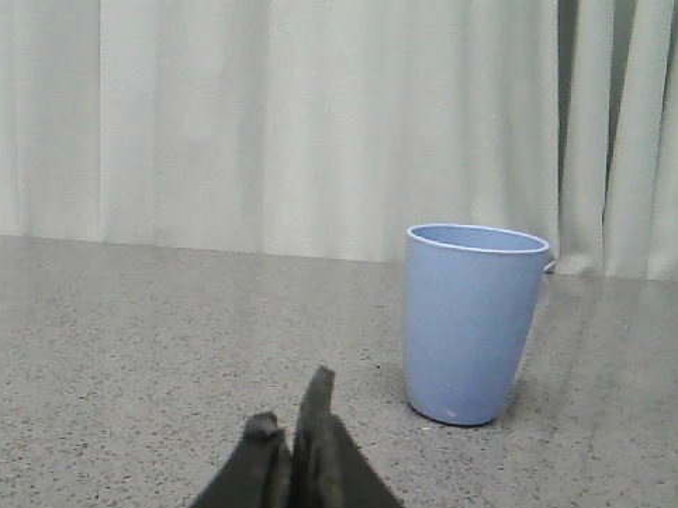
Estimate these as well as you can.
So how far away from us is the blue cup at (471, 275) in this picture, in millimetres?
The blue cup at (471, 275) sits about 358 millimetres away.
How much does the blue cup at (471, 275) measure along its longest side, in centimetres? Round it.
Looks like 12 centimetres.
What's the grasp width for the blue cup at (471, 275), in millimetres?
Close to 68 millimetres.
